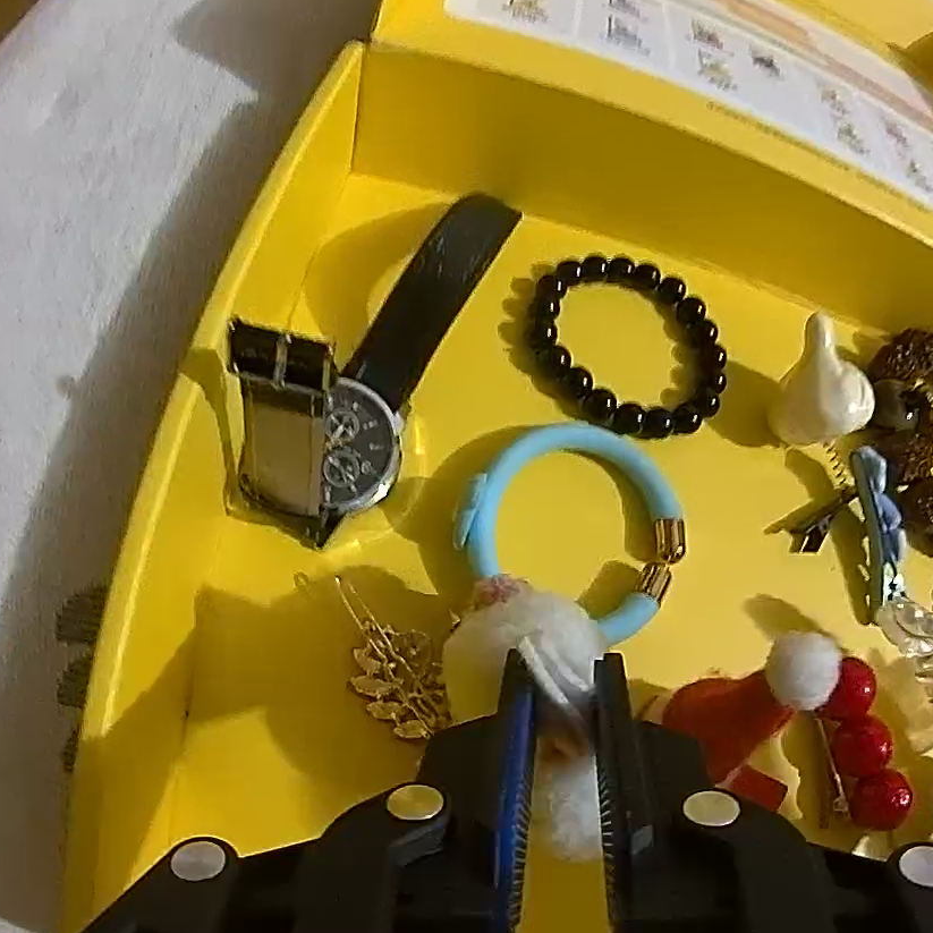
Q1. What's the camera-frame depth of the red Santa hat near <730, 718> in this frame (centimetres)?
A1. 13.8 centimeters

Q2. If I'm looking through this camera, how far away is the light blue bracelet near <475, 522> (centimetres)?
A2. 17.3 centimeters

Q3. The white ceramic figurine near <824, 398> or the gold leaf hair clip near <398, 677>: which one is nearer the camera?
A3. the gold leaf hair clip

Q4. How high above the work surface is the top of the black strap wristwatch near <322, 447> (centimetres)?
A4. 5.6 centimeters

